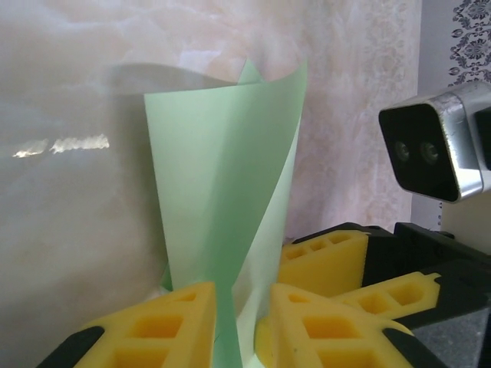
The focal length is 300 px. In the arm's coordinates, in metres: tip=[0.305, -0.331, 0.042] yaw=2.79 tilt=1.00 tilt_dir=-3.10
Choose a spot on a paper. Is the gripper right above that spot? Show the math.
Paper: at (215, 169)
Where the gripper would land: (185, 276)
Offset right in the image ≈ 0.005 m
Offset up in the image ≈ 0.039 m
Image right, in the arm's axes = (cos(yaw), sin(yaw)) = (cos(2.79), sin(2.79)) = (-0.939, 0.344)
Image up, in the arm's axes = (-sin(yaw), cos(yaw)) = (-0.344, -0.939)
Move = offset right × image right + offset up × image up = 0.005 × (-0.939, 0.344) + 0.039 × (-0.344, -0.939) = (-0.018, -0.035) m
Goal = tip + move = (0.305, -0.331) + (-0.018, -0.035) = (0.287, -0.366) m
Distance to move = √((-0.018)² + (-0.035)²) = 0.039 m
Lined up (within 0.02 m)? 0.039 ≥ 0.02, so no
